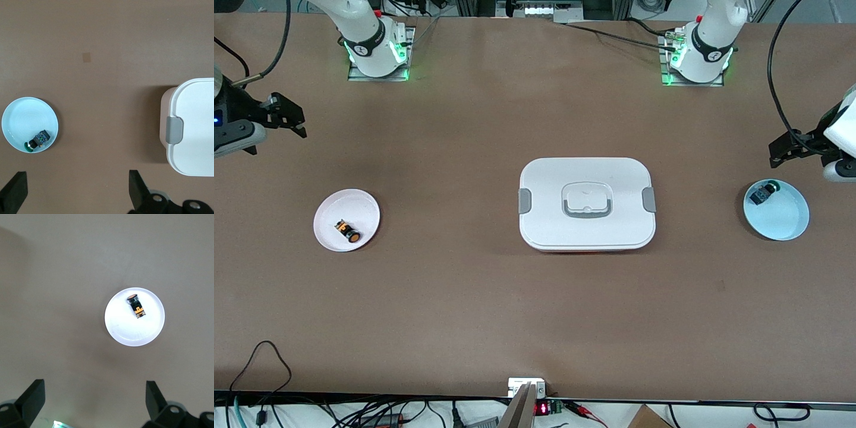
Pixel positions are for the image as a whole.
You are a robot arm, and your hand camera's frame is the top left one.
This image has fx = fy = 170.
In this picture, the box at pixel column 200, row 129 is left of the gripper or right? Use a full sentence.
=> To line up with the box at pixel column 200, row 129, the gripper must shift right.
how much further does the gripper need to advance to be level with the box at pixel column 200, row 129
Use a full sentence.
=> To be level with the box at pixel column 200, row 129, the gripper must still advance 23.6 centimeters.
